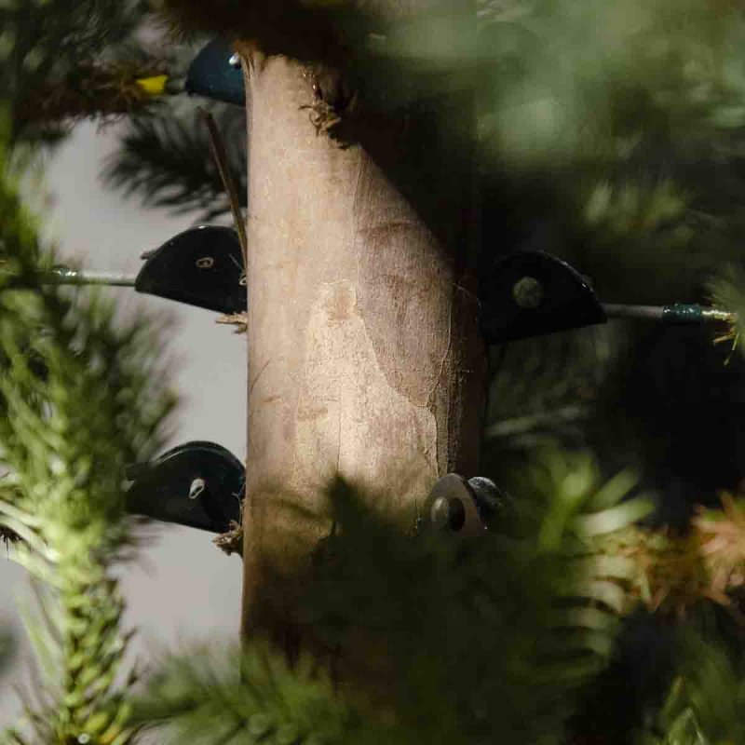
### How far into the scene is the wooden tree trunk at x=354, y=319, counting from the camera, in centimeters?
57cm

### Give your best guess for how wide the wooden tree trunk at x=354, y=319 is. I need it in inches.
3in

